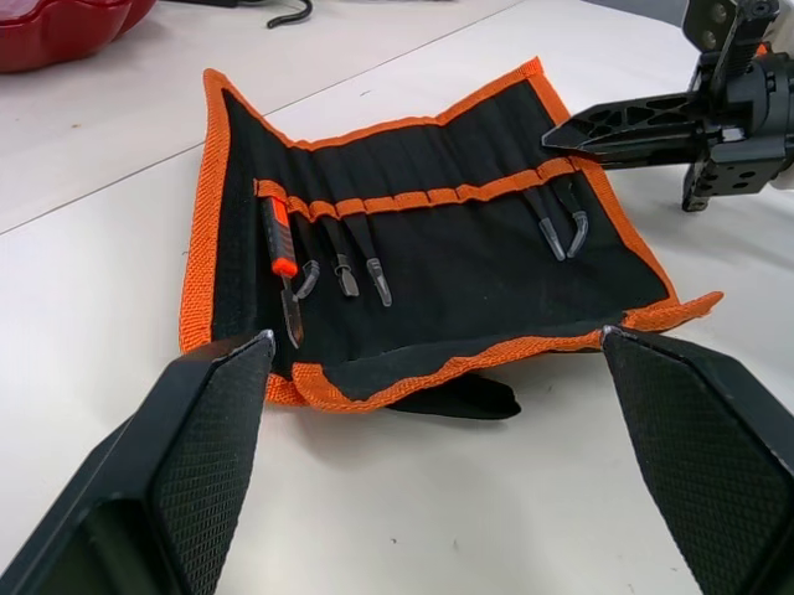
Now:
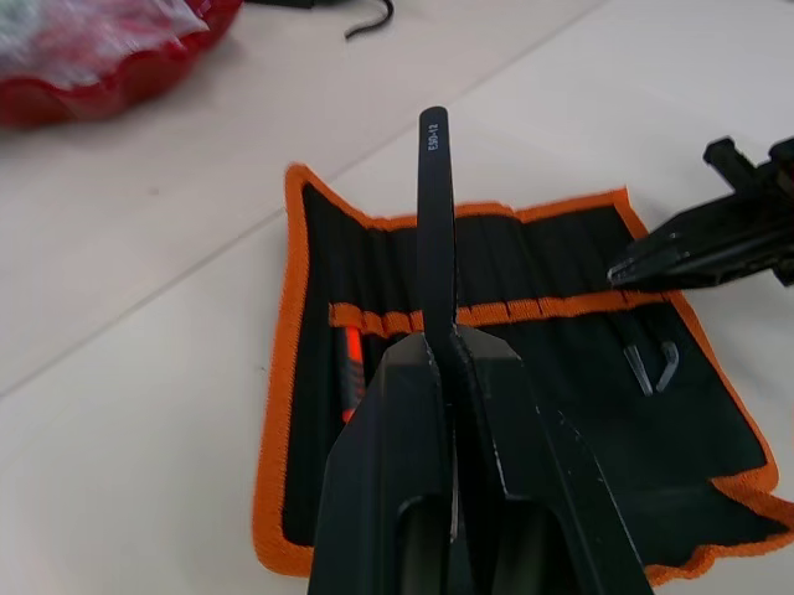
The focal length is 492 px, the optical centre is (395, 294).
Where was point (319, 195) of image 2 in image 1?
[240, 104]
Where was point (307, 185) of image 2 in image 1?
[226, 91]
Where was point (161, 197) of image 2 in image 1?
[83, 131]
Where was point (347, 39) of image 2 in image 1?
[270, 27]
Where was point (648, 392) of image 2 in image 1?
[561, 257]
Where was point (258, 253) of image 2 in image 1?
[183, 168]
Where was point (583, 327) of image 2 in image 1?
[499, 209]
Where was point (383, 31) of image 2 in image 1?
[304, 23]
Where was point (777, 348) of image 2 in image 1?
[671, 224]
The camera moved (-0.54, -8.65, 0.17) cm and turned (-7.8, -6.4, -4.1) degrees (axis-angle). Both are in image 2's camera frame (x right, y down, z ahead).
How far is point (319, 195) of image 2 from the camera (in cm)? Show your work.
Match in image 1: (240, 104)
Lens distortion: small
With the camera's turn undone = (240, 104) rotated by (7.8, 6.4, 4.1) degrees = (307, 20)
Parallax in y = 20 - 195 = -175 px
Pixels from centre = 20 - 294 = -274 px
Depth = (focal length × move down - pixels from centre × move ahead) / parallax = (492 × (-8.65) - (-274) × 0.17) / (-175) = (-4255.8 - (-46.58)) / (-175) = -4209.22 / (-175) = 24.1 cm
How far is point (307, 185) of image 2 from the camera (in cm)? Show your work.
Match in image 1: (226, 91)
Lens distortion: small
With the camera's turn undone = (226, 91) rotated by (7.8, 6.4, 4.1) degrees = (294, 5)
Parallax in y = 5 - 185 = -180 px
Pixels from centre = 5 - 294 = -289 px
Depth = (focal length × move down - pixels from centre × move ahead) / parallax = (492 × (-8.65) - (-289) × 0.17) / (-180) = (-4255.8 - (-49.13)) / (-180) = -4206.67 / (-180) = 23.4 cm
